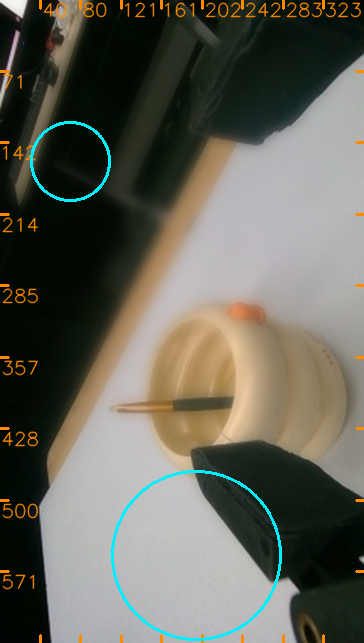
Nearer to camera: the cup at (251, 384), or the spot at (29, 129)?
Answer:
the cup at (251, 384)
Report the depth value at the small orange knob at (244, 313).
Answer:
18.1 cm
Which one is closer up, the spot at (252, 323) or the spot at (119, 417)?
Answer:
the spot at (252, 323)
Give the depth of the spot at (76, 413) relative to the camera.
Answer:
59.5 cm
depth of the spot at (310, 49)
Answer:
6.4 cm
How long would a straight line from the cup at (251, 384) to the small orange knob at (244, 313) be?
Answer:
4.0 cm
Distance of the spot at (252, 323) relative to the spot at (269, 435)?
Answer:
5.8 cm
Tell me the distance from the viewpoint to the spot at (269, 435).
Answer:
16.6 cm
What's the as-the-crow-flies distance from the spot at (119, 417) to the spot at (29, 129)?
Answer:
123.0 cm
